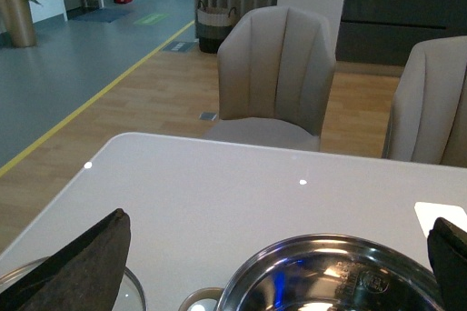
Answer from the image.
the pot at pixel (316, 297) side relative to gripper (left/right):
right
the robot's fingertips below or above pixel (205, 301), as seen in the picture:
above
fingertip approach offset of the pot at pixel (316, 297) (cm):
18
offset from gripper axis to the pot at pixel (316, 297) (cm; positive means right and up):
7, -26
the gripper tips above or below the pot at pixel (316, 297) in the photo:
above
